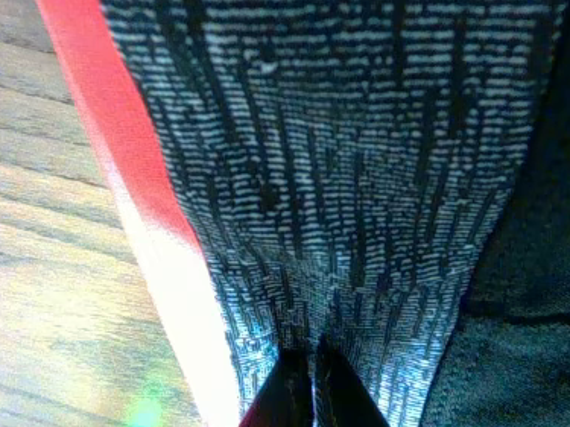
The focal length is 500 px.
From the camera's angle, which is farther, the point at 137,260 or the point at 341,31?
the point at 137,260

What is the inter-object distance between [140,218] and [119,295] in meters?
0.025

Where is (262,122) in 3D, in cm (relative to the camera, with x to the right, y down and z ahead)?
(-0.3, -1.2, 6.3)

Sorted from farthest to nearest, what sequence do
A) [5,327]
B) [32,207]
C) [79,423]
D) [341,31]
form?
[79,423], [5,327], [32,207], [341,31]

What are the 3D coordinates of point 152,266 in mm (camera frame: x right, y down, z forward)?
(-23, 9, 87)

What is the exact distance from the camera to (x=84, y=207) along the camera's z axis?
0.081 metres

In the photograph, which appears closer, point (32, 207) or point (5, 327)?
point (32, 207)

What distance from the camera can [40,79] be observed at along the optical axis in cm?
6.5

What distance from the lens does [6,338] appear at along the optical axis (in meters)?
0.119

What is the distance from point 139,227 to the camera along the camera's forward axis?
81 millimetres

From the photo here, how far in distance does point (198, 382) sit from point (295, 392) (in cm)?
4.4

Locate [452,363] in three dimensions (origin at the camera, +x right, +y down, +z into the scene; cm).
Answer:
(3.2, 2.9, 9.4)

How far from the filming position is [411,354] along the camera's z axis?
9.3cm

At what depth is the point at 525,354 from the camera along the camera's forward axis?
0.088 m

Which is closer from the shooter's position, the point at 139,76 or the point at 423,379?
the point at 139,76

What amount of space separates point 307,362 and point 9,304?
0.215 ft

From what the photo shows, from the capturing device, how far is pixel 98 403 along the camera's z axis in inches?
5.35

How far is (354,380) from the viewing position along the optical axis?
3.07 inches

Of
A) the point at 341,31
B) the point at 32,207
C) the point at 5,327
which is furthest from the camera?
the point at 5,327

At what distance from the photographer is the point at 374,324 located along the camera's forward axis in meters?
0.087

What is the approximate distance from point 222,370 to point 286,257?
42mm

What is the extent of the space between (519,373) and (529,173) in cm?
4.7

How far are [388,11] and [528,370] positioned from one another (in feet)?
0.240
